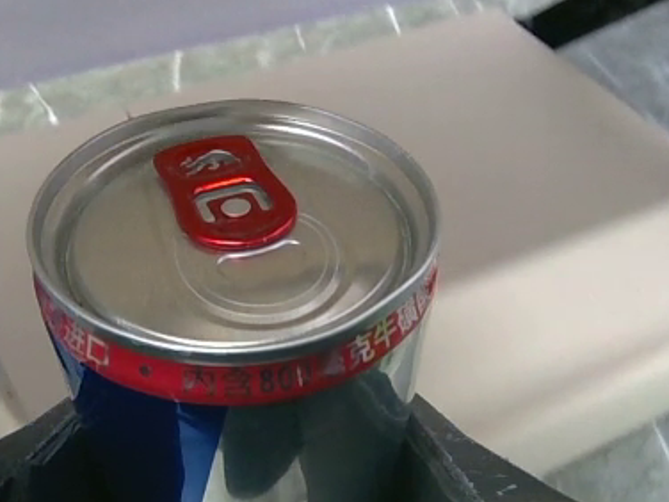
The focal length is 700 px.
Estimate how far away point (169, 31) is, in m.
0.428
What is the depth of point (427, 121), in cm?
34.4
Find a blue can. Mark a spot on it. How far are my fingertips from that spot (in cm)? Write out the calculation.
Where the fingertips would meet: at (258, 393), depth ≈ 14.9 cm
Blue can: at (235, 251), depth ≈ 8.5 cm
Ahead = object depth - fingertip depth = 8.5 - 14.9 = -6.4 cm
Right of the fingertips ≈ 0.0 cm
Down from the fingertips ≈ -2.5 cm
Total distance = √(ahead² + right² + down²) = √((-6.4)² + 0.0² + (-2.5)²) = 6.9 cm
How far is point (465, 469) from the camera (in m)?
0.094
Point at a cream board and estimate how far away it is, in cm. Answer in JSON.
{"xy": [618, 283], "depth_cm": 27.2}
